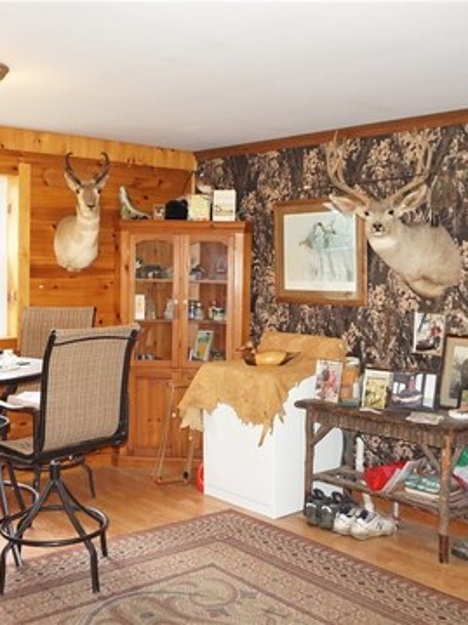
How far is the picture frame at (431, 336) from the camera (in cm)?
439.5
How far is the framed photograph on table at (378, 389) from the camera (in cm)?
434.0
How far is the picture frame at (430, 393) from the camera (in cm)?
429.7
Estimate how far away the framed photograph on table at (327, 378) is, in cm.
451.2
